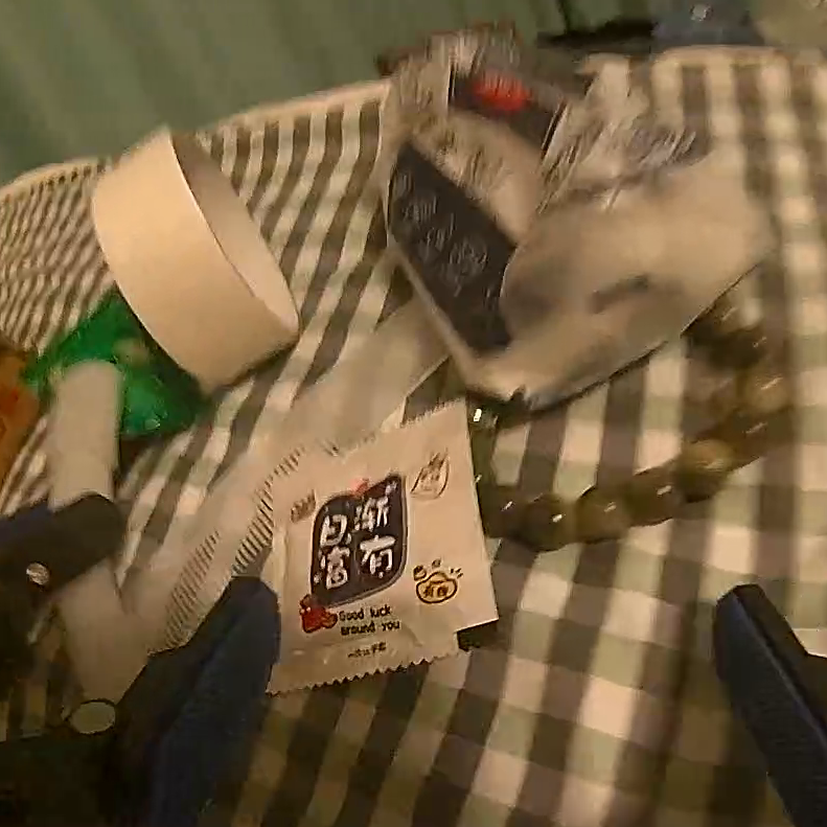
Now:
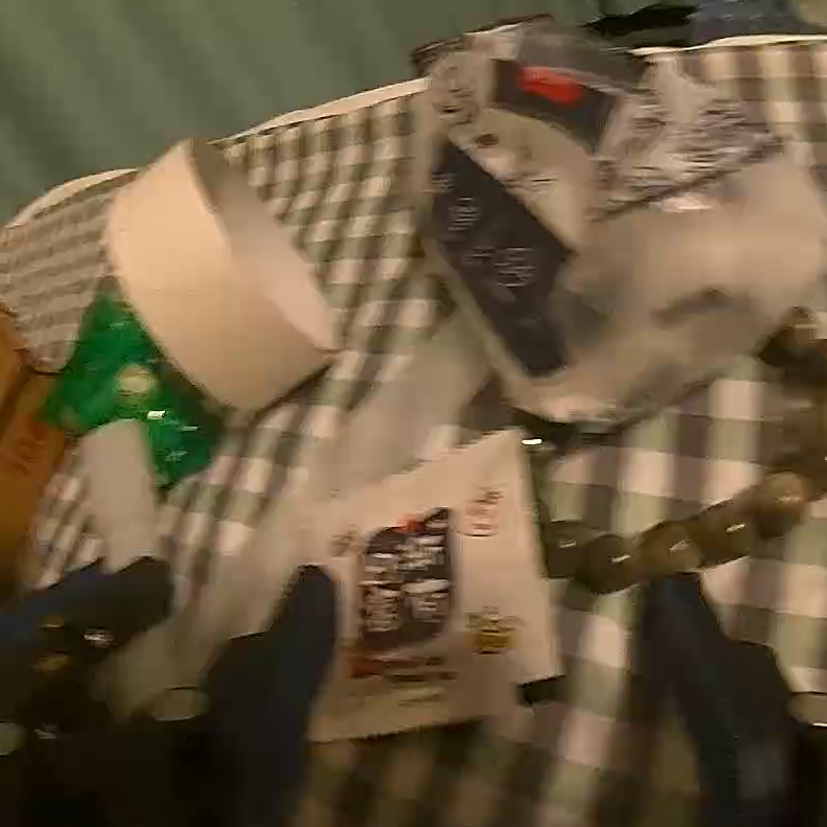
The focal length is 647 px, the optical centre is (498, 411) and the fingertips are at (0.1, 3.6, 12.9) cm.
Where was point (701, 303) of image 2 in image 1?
[632, 289]
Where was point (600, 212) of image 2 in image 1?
[543, 208]
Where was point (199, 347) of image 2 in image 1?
[173, 321]
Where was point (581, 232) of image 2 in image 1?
[527, 226]
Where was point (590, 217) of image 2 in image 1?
[534, 213]
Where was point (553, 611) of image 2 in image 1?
[492, 565]
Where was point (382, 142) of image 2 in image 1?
[345, 141]
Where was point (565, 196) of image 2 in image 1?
[513, 193]
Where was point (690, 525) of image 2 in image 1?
[622, 488]
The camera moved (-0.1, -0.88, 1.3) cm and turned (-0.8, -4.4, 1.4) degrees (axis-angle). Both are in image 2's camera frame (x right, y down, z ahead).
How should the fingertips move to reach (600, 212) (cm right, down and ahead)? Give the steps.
Match in image 1: (543, 208)
Lens distortion: too large to triangulate
Depth ≈ 12.3 cm
Right of the camera = (x − centre x) × depth ÷ focal length = (600 − 498) × 12.3 ÷ 647 = 1.9 cm
Down from the camera = (y − centre y) × depth ÷ focal length = (212 − 411) × 12.3 ÷ 647 = -3.8 cm
Offset = (right, down, depth) − fingertips = (1.9, -3.8, 12.3) − (0.1, 3.6, 12.9) = (1.8, -7.4, -0.6) cm
Between the fingers? no
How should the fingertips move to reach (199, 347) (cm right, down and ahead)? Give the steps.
Match in image 1: (173, 321)
Lens distortion: too large to triangulate
Depth ≈ 15.0 cm
Right of the camera ≈ -7.5 cm
Down from the camera ≈ -1.6 cm
Offset = (right, down, depth) − fingertips = (-7.5, -1.6, 15.0) − (0.1, 3.6, 12.9) = (-7.6, -5.2, 2.1) cm
Between the fingers? no
